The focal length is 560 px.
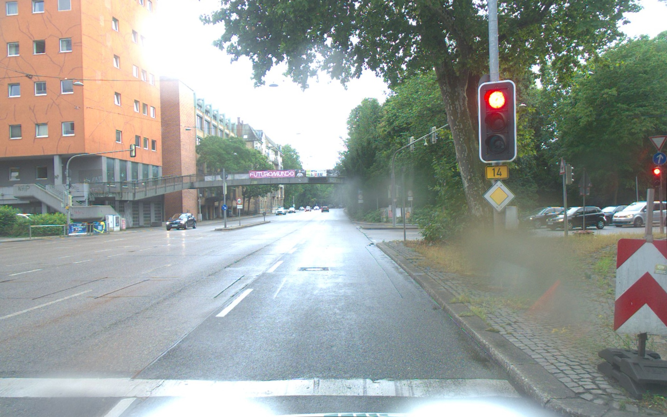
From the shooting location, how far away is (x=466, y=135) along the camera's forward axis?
22.5 metres

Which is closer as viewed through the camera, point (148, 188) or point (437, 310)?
point (437, 310)

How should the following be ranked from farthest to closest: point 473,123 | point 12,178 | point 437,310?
point 12,178, point 473,123, point 437,310

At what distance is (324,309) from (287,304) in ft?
2.74

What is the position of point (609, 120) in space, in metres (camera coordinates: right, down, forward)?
(27.09, -8.11, 56.19)

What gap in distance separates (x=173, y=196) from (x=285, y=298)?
7139cm

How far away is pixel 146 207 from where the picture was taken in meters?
67.8

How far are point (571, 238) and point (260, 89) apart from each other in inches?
519

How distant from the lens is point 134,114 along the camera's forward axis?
2571 inches

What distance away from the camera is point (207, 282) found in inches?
475

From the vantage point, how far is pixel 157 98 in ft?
235

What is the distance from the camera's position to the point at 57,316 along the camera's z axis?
8266mm

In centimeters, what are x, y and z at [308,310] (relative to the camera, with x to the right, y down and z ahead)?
(-46, 153, 857)

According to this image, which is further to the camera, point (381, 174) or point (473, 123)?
point (381, 174)

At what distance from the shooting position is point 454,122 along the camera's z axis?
2271 cm

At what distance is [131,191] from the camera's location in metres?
56.9

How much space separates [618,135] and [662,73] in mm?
9758

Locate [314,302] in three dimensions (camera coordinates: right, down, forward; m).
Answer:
(-0.39, 1.53, 9.22)

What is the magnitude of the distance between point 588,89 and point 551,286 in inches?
2153

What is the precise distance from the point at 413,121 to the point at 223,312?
157ft

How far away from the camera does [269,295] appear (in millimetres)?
10018

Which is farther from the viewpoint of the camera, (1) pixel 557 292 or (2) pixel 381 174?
(2) pixel 381 174

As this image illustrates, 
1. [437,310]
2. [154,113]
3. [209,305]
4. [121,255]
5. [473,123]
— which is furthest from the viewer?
[154,113]
